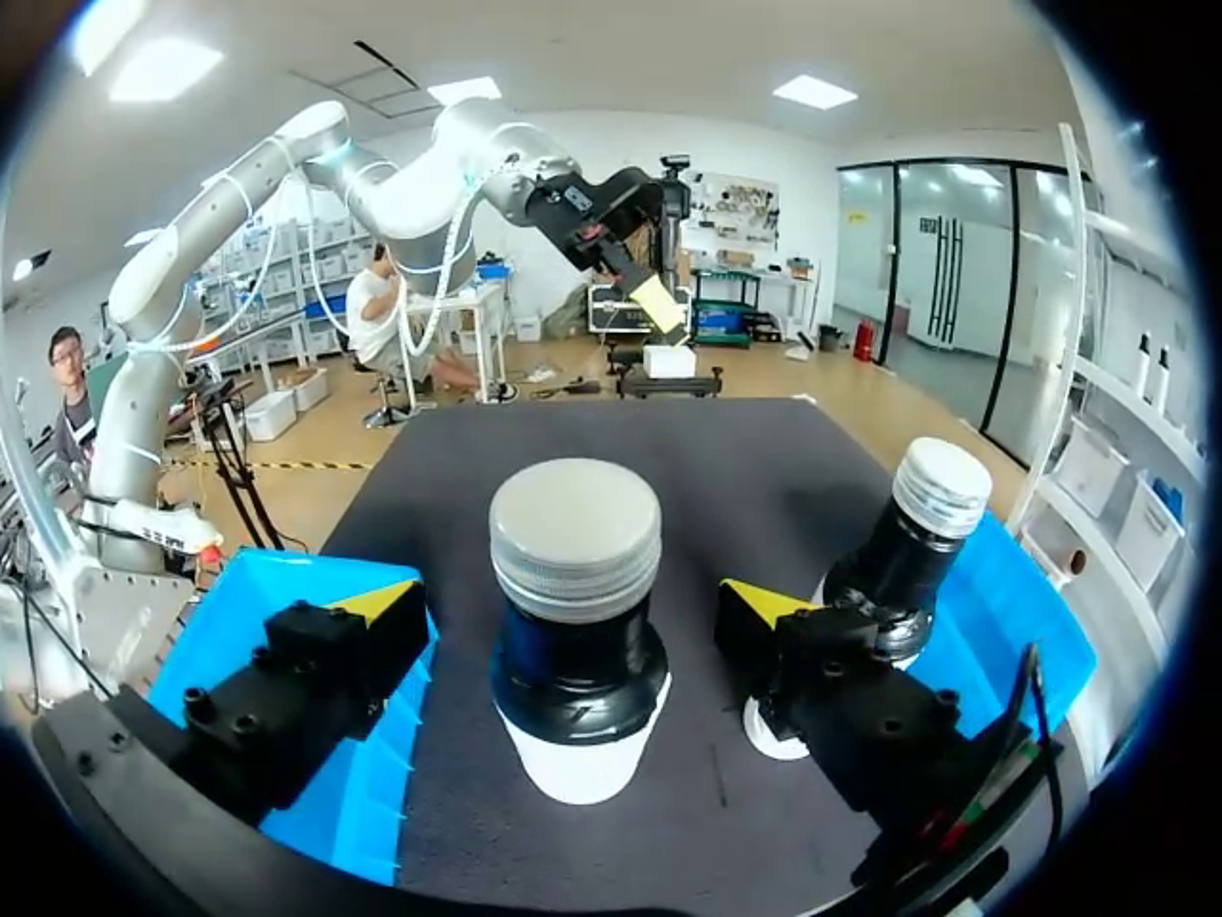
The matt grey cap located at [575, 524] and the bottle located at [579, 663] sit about 4 cm from each other.
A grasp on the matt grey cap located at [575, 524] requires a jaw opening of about 4 cm.
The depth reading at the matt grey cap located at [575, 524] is 8 cm.
